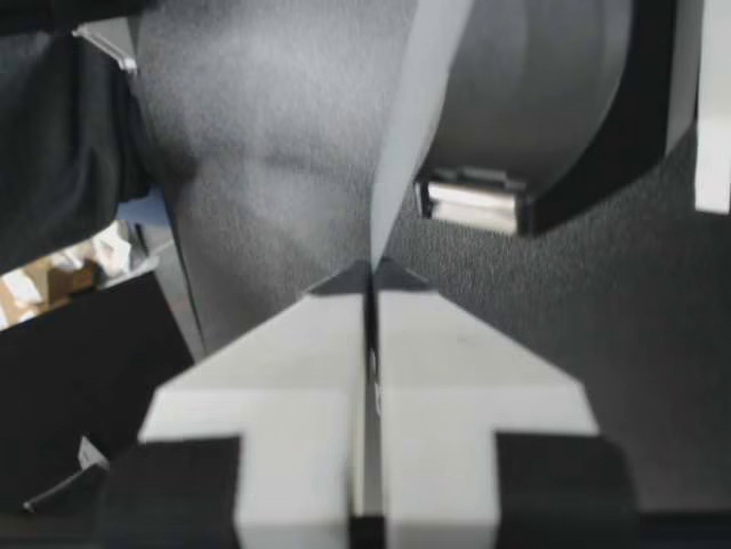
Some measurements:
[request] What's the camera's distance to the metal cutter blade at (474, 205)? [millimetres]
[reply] 167
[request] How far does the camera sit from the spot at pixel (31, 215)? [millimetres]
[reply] 690
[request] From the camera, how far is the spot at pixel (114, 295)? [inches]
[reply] 76.9
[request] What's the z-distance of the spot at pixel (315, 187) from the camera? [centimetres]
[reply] 31.2
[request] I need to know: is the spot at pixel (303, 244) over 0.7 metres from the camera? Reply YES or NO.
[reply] NO.
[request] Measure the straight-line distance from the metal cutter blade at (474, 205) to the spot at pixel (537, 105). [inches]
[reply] 1.0
